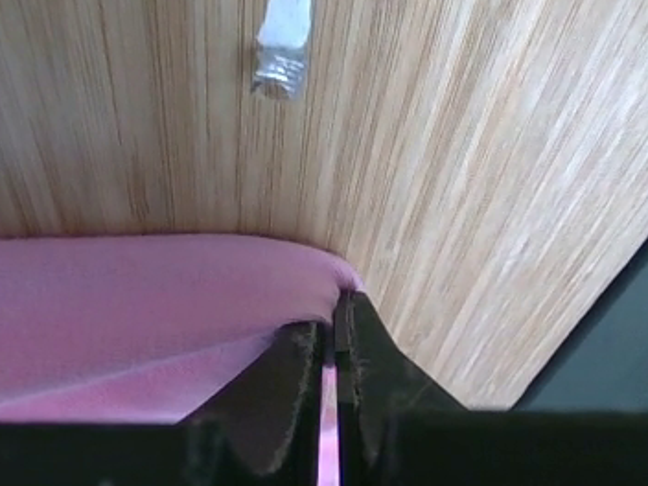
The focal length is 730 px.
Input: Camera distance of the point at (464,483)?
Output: 0.032 metres
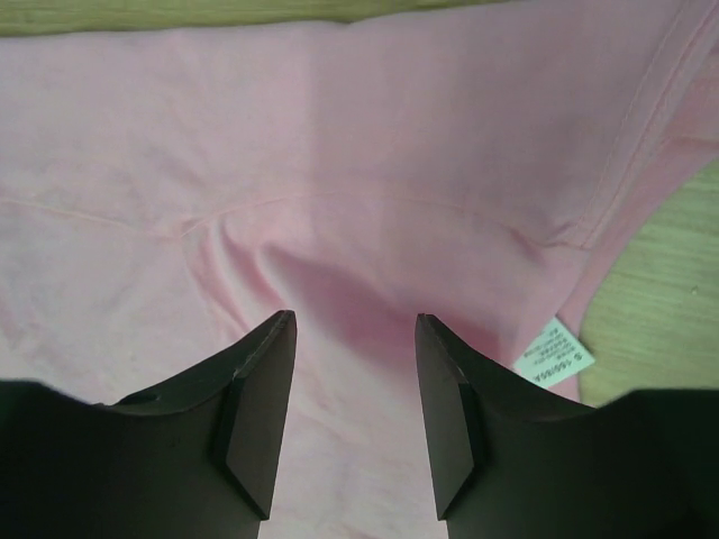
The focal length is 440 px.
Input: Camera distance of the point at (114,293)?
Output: 0.316 metres
